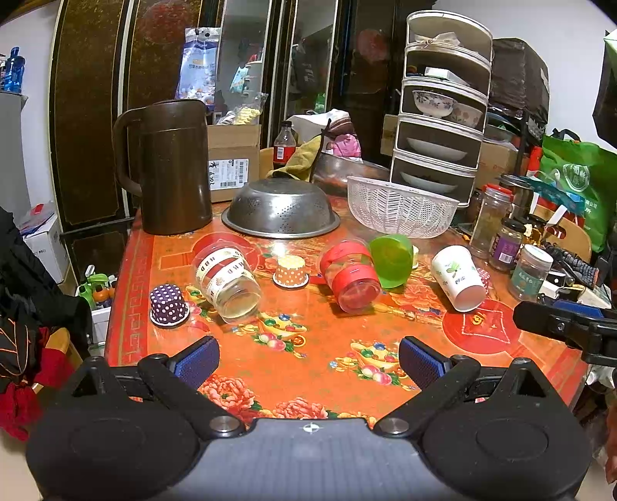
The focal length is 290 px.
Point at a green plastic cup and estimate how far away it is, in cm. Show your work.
Location: (390, 251)
Opposite edges: (387, 235), (400, 285)
Apparent size = sqrt((400 - 387)**2 + (285 - 235)**2) = 52 px
Actual size ~ 7.2 cm
Depth = focal length * actual size / apparent size = 290 * 7.2 / 52 = 40.2 cm
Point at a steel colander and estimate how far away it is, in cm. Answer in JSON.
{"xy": [268, 207], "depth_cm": 52.6}
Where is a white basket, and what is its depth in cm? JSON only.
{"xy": [388, 207], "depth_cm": 49.3}
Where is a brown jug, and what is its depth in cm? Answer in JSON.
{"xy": [172, 129], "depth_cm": 42.4}
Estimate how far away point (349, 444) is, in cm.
5.3
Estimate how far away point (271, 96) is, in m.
1.04
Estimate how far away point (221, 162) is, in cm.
62.5
